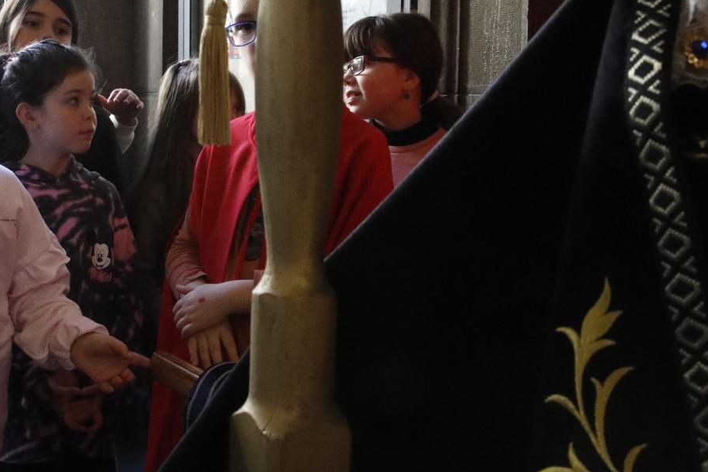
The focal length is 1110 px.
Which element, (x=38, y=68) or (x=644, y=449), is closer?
(x=644, y=449)

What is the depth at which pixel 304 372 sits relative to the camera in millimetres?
912

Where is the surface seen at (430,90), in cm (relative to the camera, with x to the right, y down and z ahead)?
(17, -32, 248)

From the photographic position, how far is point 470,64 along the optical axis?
9.24 ft

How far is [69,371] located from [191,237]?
39 centimetres

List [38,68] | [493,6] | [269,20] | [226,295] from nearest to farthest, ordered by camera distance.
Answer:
[269,20], [226,295], [38,68], [493,6]

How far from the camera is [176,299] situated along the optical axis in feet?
7.41

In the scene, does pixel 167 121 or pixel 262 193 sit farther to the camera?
pixel 167 121

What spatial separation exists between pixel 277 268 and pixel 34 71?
1568 mm

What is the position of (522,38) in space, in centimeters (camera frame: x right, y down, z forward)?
(40, -47, 269)

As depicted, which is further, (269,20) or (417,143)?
(417,143)

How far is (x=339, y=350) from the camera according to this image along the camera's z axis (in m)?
0.95

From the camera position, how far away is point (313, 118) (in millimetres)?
912

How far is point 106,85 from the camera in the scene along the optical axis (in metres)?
4.52

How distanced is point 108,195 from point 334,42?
62.6 inches

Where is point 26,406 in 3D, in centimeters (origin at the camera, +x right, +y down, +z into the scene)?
(-66, 34, 217)

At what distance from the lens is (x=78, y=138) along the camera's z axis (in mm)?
2306

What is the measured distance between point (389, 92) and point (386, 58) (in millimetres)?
73

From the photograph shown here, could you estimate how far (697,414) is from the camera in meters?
0.70

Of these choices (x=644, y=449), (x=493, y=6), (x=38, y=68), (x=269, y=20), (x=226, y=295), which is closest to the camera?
(x=644, y=449)

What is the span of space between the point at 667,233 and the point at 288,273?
0.33 meters

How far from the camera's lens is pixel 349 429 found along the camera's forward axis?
940 mm

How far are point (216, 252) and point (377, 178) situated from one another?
15.2 inches
